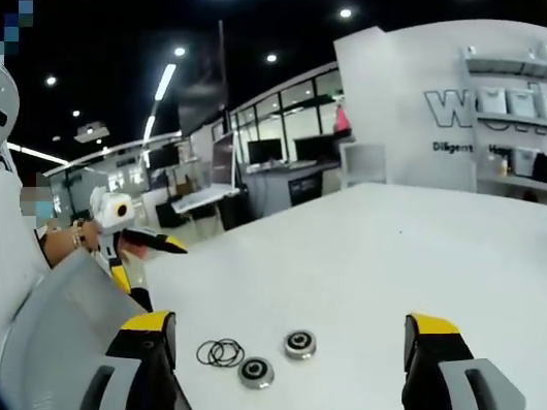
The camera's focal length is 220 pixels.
Determine whether the spot at pixel (359,142) is positioned farther from the camera than the spot at pixel (387,382). Yes.
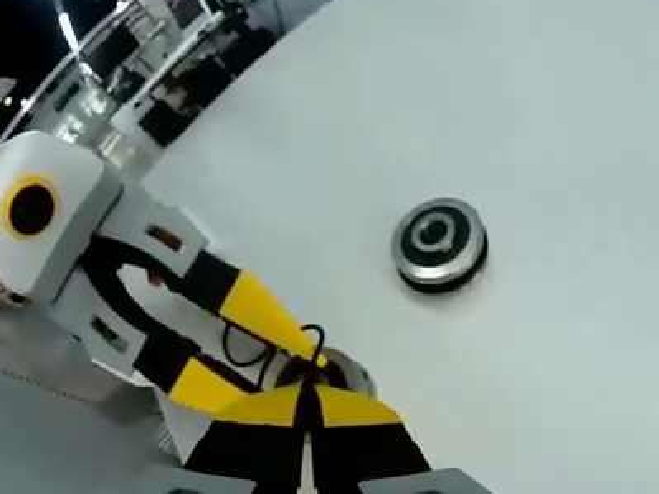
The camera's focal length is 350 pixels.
Determine whether the spot at pixel (165,38) is positioned farther from the camera than the spot at pixel (488,347). Yes.
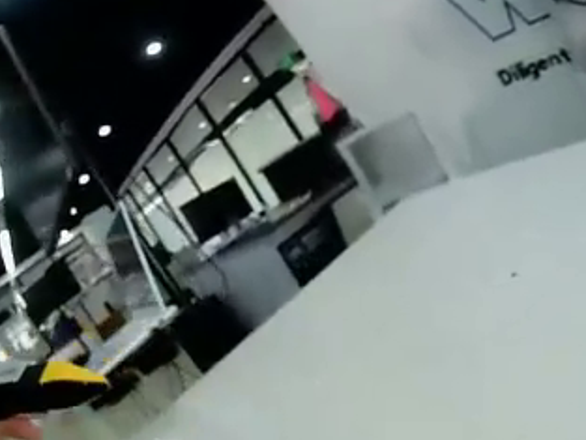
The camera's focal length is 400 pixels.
Determine whether the spot at pixel (264,137) is positioned farther from the camera than the spot at pixel (472,120). Yes.
